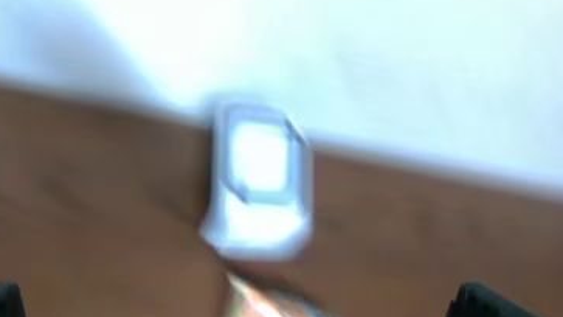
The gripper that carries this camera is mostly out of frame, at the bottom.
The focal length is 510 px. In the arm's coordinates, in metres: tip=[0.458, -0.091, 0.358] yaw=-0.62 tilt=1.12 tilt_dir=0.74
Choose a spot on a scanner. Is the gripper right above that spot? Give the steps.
Scanner: pixel (259, 173)
Spot straight below the gripper: below the picture
Error right in the picture ≈ 0.155 m
Error up in the picture ≈ 0.227 m
Picture right, in the arm's axes = (cos(yaw), sin(yaw)) = (cos(-0.62), sin(-0.62)) = (0.814, -0.581)
Picture up, in the arm's axes = (-sin(yaw), cos(yaw)) = (0.581, 0.814)
Move = error right × picture right + error up × picture up = 0.155 × (0.814, -0.581) + 0.227 × (0.581, 0.814) = (0.258, 0.095) m
Goal = tip + move = (0.458, -0.091) + (0.258, 0.095) = (0.716, 0.004) m
Length of the move = √(0.258² + 0.095²) = 0.275 m
Lined up (within 0.02 m)? 0.275 ≥ 0.02, so no
